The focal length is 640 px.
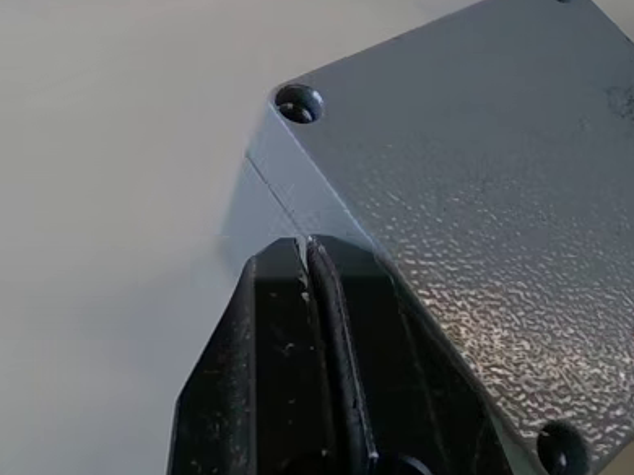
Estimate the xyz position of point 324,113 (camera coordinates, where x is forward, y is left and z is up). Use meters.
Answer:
(0.100, -0.001, 0.020)

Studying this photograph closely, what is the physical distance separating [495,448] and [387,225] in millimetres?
39

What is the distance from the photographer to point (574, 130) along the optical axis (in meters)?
0.116

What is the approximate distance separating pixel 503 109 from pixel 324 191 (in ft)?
0.121

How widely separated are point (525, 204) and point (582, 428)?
0.034m

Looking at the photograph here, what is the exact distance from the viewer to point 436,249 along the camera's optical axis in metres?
0.097

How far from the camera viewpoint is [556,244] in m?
0.104

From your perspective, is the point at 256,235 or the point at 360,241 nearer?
the point at 360,241

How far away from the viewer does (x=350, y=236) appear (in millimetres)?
97

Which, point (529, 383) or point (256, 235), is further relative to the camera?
point (256, 235)

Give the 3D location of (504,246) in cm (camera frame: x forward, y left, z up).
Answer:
(10.1, -2.8, -0.1)

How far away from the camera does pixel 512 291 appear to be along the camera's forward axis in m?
0.098

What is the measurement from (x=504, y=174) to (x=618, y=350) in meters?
0.031

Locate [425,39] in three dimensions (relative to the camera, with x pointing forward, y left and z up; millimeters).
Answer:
(113, -19, 34)

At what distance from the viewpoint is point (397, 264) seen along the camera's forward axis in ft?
0.307

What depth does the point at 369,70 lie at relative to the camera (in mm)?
106

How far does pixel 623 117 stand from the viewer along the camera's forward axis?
12.1 cm

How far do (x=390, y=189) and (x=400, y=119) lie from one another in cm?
1.3

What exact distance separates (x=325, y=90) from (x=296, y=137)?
0.011m

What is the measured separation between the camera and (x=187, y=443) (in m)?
0.062
